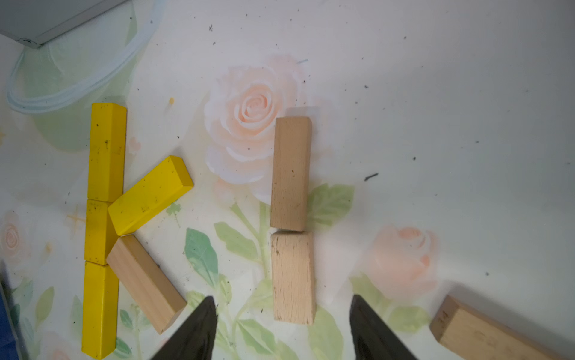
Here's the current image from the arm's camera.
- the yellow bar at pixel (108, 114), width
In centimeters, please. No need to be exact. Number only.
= 3
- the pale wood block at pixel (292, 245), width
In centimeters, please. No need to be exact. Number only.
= 3
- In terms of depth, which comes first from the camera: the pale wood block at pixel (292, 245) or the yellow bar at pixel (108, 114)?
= pale wood block
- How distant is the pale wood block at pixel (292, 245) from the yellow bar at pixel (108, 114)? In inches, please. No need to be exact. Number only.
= 8
